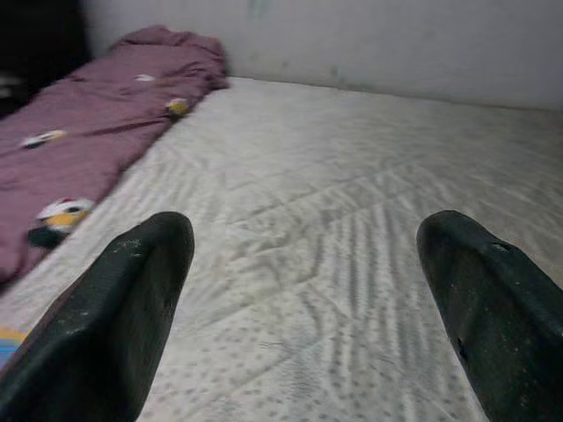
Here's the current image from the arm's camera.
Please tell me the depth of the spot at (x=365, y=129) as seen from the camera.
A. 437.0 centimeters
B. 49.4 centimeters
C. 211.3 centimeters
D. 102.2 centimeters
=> D
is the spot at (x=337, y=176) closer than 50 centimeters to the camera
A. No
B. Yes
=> A
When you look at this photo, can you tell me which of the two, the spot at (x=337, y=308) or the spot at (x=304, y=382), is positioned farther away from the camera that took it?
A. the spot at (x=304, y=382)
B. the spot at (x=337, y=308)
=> B
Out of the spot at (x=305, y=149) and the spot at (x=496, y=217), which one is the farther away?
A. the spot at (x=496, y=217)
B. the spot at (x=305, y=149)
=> B
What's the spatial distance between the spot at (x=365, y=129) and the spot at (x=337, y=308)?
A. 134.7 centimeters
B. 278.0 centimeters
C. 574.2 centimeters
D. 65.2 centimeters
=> D
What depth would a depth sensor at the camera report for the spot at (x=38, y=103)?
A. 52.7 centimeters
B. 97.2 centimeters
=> B
